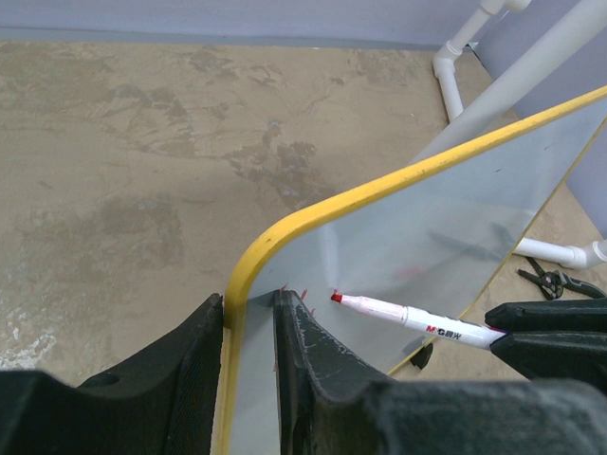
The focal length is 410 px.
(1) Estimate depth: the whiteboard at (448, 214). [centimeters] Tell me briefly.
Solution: The distance from the camera to the whiteboard at (448, 214) is 22.4 cm.
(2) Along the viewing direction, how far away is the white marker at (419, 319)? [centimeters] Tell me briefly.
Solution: Looking through the camera, the white marker at (419, 319) is about 18.4 cm away.
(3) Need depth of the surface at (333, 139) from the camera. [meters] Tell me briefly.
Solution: Relative to the camera, the surface at (333, 139) sits at a depth of 0.556 m.
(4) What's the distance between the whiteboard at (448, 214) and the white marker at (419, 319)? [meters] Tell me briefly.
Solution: distance from the whiteboard at (448, 214) to the white marker at (419, 319) is roughly 0.068 m
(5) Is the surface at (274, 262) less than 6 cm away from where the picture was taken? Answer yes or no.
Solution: no
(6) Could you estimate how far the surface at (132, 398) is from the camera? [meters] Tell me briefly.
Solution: From the lens, the surface at (132, 398) is about 0.040 m away.
